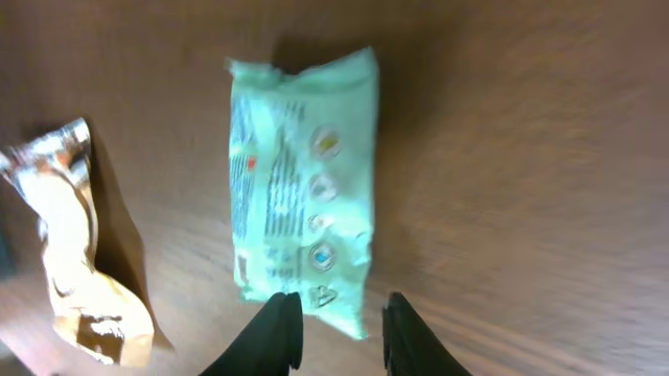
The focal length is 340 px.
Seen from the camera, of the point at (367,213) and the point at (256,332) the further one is the point at (367,213).
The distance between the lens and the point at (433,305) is 157 mm.
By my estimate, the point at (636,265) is 114 mm from the camera.
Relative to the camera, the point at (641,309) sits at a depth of 116 mm.
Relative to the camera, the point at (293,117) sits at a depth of 133 mm.
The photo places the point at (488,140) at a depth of 130 mm.
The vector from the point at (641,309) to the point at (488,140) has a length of 77 mm.
